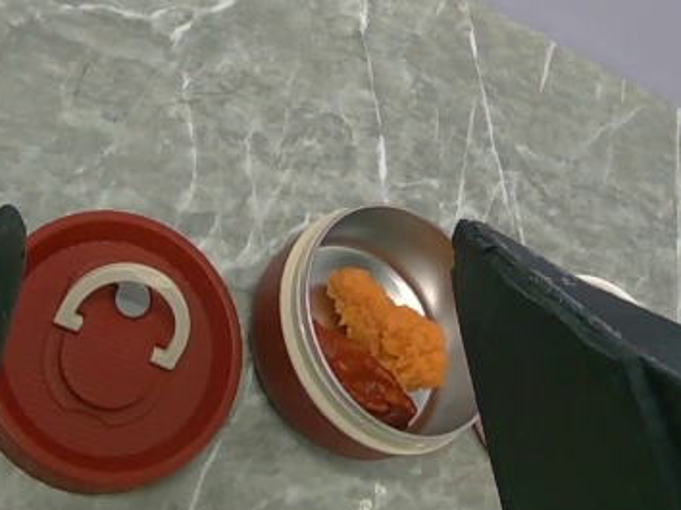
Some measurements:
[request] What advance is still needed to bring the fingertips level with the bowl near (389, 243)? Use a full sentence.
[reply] The along-axis distance from the fingertips to the bowl near (389, 243) works out to 12.6 centimeters.
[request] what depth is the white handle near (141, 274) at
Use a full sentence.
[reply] The estimated depth of the white handle near (141, 274) from the camera is 32.5 centimeters.
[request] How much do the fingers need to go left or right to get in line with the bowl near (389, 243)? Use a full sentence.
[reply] To be in line with the bowl near (389, 243), the fingertips should slide 6.8 centimeters to the right.
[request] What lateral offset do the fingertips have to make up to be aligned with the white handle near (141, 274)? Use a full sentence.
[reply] To line the gripper up with the white handle near (141, 274), it needs to move 4.8 centimeters to the left.
